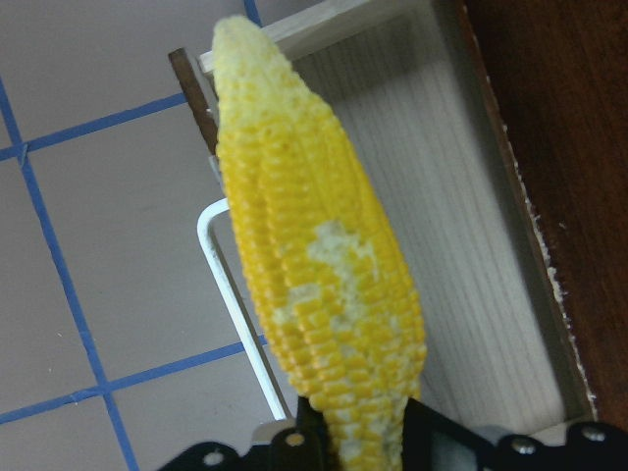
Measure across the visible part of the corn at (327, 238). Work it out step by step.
Real span ≈ 4.6 cm
Edge pixels: (243, 271), (385, 216)
Apparent span = sqrt((385 - 243)^2 + (271 - 216)^2) = 152 px
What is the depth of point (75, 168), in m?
0.43
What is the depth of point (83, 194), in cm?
42.9
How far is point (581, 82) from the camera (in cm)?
21.6
